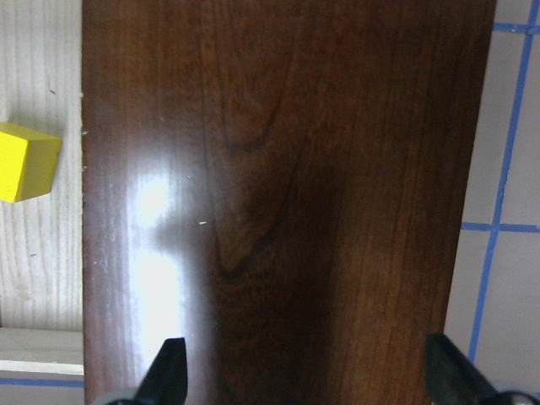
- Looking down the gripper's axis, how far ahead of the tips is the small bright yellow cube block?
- 14.2 centimeters.
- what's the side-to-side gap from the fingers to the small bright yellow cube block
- 20.5 centimeters to the left.
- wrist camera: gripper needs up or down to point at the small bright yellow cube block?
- Up.
